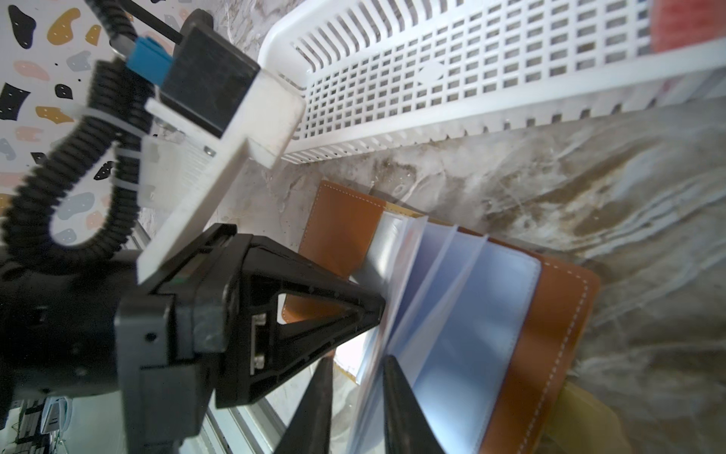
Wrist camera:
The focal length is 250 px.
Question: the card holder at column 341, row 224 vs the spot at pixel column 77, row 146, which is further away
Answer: The card holder at column 341, row 224.

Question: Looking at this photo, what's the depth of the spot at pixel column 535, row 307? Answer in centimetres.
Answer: 10.6 centimetres.

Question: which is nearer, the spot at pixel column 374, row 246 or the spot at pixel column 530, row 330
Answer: The spot at pixel column 530, row 330.

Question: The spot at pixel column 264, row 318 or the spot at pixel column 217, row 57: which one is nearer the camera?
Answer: The spot at pixel column 217, row 57.

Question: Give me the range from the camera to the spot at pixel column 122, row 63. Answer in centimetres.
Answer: 9.4 centimetres.

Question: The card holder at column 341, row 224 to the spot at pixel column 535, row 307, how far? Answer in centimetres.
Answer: 11.2 centimetres.

